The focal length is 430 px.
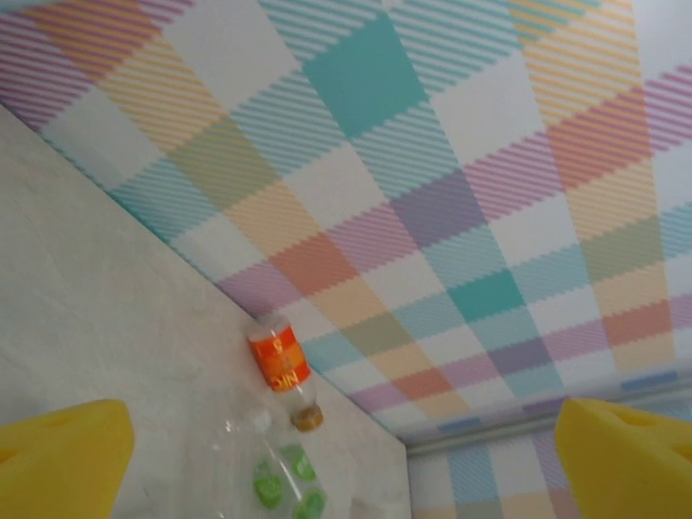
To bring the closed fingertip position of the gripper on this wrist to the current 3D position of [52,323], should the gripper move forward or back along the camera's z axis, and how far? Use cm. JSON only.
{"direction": "forward", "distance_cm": 26.5}

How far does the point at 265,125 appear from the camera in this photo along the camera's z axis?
42.4 cm

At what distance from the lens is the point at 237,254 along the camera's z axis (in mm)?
546

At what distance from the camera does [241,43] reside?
370mm

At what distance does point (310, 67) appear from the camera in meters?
0.38

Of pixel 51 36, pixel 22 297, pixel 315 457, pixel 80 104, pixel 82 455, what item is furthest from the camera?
pixel 315 457

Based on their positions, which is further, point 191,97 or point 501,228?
point 501,228

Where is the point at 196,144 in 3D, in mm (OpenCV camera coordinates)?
(-149, -121, 438)

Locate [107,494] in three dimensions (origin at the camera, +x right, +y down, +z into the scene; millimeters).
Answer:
(-47, 47, 85)

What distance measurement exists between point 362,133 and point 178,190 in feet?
0.71

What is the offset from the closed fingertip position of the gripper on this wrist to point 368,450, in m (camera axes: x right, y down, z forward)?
(0.050, 0.304, 0.665)

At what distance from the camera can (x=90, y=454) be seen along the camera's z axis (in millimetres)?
79

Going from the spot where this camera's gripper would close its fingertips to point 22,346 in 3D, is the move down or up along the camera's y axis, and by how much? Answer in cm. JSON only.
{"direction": "down", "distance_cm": 3.2}

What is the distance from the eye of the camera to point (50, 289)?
36.7 cm

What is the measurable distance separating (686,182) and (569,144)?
5.93 inches

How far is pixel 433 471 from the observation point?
885 mm

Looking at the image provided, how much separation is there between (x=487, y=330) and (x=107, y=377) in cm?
51.2

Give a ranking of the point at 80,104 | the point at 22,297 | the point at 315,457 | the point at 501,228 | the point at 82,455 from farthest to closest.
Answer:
1. the point at 315,457
2. the point at 501,228
3. the point at 80,104
4. the point at 22,297
5. the point at 82,455

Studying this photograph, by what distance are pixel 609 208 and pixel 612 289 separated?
15.3 centimetres

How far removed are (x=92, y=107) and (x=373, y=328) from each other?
0.45 metres

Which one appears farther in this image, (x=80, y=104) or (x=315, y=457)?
(x=315, y=457)

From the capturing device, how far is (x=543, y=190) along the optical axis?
47.2 centimetres

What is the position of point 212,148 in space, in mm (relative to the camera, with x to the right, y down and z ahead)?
(-133, -117, 442)

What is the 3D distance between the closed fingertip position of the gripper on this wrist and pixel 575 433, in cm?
4.8

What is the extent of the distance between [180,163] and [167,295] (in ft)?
0.49

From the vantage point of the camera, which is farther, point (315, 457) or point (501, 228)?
point (315, 457)

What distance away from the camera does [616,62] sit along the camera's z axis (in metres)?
0.38
